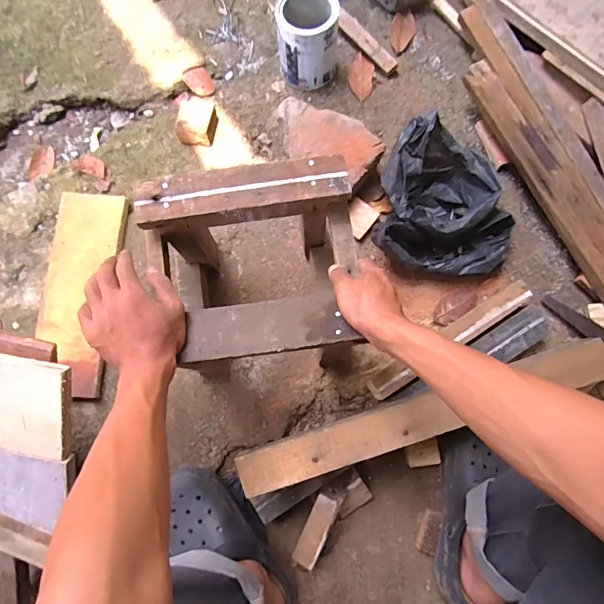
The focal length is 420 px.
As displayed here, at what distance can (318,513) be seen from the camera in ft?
2.066

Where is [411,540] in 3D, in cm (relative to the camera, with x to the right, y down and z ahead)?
(17.7, 38.5, 67.8)

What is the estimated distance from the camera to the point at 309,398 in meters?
0.717

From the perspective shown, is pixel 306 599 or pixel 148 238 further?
pixel 306 599

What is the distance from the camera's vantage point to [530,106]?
2.543 ft

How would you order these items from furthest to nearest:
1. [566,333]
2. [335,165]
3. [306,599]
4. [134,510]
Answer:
[566,333]
[306,599]
[335,165]
[134,510]

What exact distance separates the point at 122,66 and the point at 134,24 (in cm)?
9.9

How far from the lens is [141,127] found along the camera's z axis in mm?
823

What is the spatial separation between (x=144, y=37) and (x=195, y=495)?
0.872 m

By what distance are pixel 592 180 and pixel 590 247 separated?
5.22 inches

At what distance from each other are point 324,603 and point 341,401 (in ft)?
1.017

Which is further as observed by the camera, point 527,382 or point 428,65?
point 428,65

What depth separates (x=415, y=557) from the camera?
673 mm

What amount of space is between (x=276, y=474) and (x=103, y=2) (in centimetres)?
97.7

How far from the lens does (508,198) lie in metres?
0.788

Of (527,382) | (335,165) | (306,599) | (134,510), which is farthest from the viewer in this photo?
(306,599)

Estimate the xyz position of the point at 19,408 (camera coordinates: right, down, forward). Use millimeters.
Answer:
(-308, 116, 458)

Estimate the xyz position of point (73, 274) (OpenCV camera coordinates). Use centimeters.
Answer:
(-39.3, -4.7, 72.7)

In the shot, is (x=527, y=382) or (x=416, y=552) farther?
(x=416, y=552)

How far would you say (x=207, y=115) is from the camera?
0.780 m

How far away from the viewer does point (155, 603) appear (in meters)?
0.243

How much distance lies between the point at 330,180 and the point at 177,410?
45.1cm

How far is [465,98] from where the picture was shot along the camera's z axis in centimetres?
82.2
